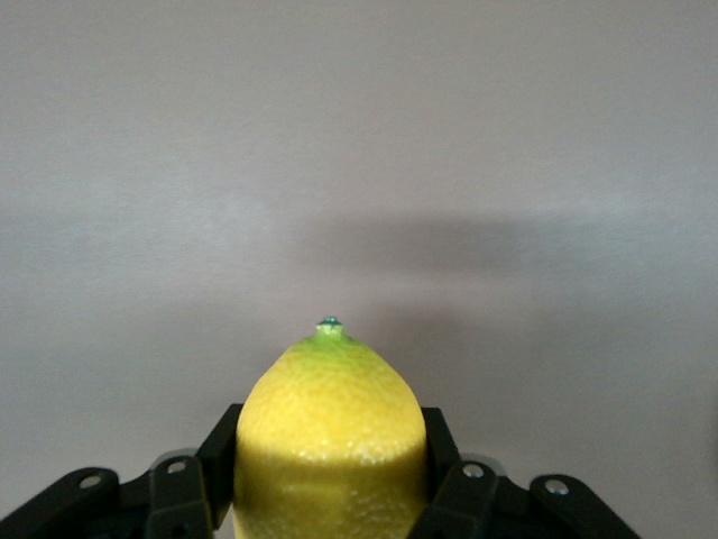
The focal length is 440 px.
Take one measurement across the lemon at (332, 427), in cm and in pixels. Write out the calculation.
True size ≈ 5.6 cm
Edge pixels: (237, 427), (424, 427)
Size in pixels = 424 - 237 = 187 px
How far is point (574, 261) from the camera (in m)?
0.25
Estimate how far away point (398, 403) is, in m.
0.13
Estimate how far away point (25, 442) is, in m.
0.24
